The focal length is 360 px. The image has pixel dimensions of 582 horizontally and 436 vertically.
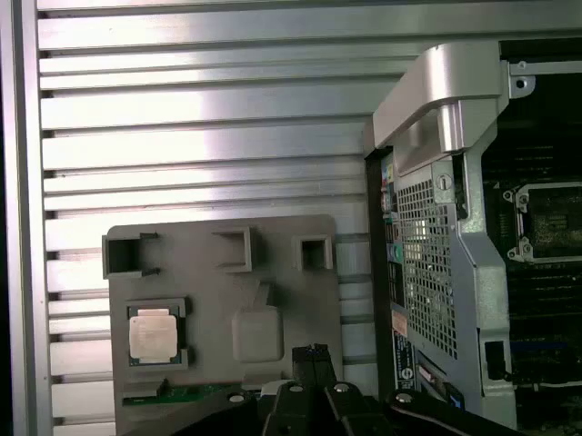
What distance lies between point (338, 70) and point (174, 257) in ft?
0.833

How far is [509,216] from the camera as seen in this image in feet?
1.137

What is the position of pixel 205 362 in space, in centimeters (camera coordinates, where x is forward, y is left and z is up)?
(34.1, 8.0, -13.4)

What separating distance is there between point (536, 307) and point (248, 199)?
30.0 cm

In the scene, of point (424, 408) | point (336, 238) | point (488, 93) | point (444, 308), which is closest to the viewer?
point (424, 408)

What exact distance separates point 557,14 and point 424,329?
0.374 m

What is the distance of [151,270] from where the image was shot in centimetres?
33.6

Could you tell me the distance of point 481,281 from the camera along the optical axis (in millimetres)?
188

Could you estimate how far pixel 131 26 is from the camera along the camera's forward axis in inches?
14.59

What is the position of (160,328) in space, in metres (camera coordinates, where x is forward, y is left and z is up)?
(0.325, 0.116, -0.097)

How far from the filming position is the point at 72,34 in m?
0.369

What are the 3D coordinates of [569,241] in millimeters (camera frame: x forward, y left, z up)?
(349, -274, -19)

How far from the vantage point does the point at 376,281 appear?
1.130 ft

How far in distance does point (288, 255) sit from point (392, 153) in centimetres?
13.4

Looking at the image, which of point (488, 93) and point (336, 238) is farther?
point (336, 238)

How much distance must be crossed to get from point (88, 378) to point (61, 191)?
18.9 centimetres

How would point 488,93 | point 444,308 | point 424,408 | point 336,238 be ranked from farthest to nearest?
1. point 336,238
2. point 444,308
3. point 488,93
4. point 424,408

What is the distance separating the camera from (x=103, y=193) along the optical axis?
1.200ft

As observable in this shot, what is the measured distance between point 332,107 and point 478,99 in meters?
0.195

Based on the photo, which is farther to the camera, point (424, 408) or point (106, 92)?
point (106, 92)

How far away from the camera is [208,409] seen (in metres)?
0.102

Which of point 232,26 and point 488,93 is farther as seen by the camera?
point 232,26

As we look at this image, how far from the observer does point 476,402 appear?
189mm
